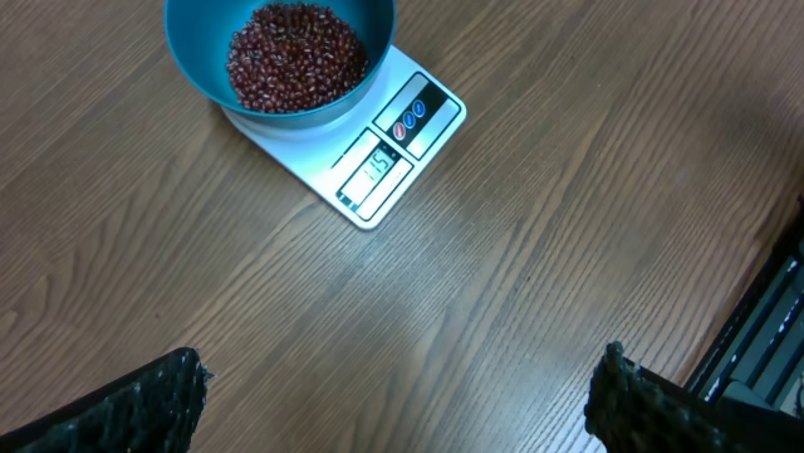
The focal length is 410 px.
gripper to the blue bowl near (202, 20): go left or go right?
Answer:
Left.
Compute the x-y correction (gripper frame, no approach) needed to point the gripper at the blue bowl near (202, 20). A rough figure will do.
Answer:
Left 16 centimeters and up 8 centimeters.
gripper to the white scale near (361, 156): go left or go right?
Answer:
Left.
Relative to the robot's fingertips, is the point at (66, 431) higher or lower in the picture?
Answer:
Lower.
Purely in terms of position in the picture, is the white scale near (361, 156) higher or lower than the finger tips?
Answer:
Higher.
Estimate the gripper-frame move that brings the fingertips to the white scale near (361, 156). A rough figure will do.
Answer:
Left 4 centimeters, down 3 centimeters and forward 28 centimeters.
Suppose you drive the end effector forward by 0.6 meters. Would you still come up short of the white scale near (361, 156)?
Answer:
No.
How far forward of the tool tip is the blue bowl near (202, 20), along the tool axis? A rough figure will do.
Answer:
29 centimeters.
